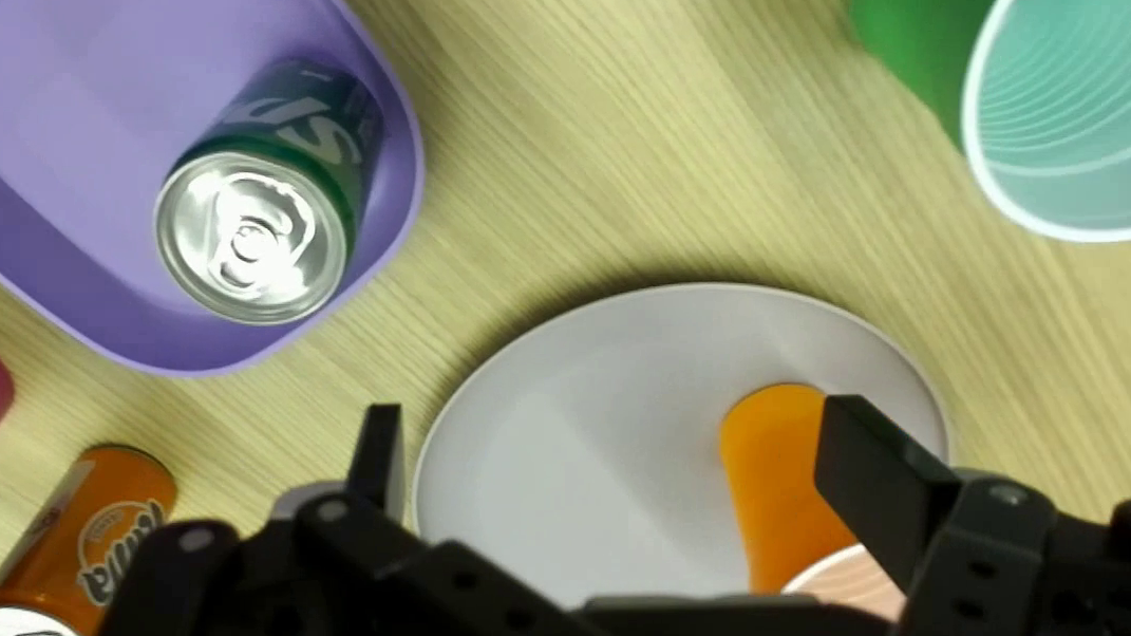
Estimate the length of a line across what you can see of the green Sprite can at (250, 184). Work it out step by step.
Real size ≈ 5.1 cm
Edges: (176, 164), (361, 215)
Apparent size = √((361 − 176)² + (215 − 164)²) = 192 px
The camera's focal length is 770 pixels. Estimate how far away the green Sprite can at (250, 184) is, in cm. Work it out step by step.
Depth = focal length × real size / apparent size = 770 × 5.1 / 192 = 20.5 cm
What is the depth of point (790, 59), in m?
0.290
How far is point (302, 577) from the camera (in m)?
0.106
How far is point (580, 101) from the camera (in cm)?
30.1
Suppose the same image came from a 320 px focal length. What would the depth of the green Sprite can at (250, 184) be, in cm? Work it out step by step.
Depth = focal length × real size / apparent size = 320 × 5.1 / 192 = 8.5 cm
